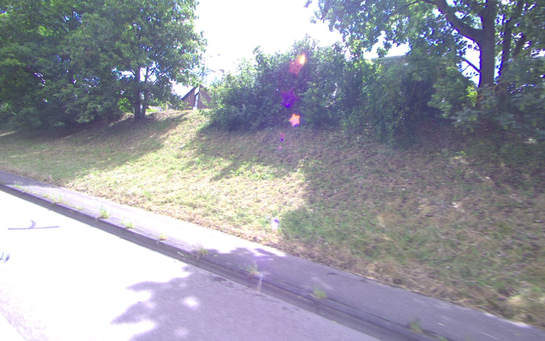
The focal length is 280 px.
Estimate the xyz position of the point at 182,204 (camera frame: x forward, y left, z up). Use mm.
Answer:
(7710, 2514, -696)

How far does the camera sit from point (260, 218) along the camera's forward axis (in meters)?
6.60

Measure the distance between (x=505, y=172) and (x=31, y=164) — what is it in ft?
61.4

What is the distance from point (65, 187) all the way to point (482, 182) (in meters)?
12.9

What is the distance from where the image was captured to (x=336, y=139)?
35.7 ft

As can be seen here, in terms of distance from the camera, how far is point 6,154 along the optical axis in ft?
55.1

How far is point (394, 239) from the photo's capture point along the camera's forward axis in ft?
17.0

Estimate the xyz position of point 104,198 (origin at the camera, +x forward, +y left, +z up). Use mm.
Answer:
(8676, 5236, -594)

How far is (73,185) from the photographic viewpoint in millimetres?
9974

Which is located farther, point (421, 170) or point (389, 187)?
point (421, 170)

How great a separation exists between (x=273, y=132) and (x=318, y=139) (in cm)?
250

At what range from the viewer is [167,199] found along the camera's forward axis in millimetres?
8003

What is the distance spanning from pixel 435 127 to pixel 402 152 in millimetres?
2245

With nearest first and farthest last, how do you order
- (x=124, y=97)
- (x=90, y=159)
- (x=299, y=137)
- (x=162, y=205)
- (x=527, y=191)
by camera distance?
(x=527, y=191), (x=162, y=205), (x=299, y=137), (x=90, y=159), (x=124, y=97)

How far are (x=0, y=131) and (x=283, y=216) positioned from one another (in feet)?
106

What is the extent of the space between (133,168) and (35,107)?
15.2 m

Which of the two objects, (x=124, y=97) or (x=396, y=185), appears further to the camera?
(x=124, y=97)

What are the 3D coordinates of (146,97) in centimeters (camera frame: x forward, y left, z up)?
(1954, 888, 543)

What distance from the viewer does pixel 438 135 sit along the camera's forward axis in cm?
941

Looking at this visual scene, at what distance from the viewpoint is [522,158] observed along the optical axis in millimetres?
7399

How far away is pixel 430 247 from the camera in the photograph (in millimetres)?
4830

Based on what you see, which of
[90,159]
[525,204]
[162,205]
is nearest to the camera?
[525,204]
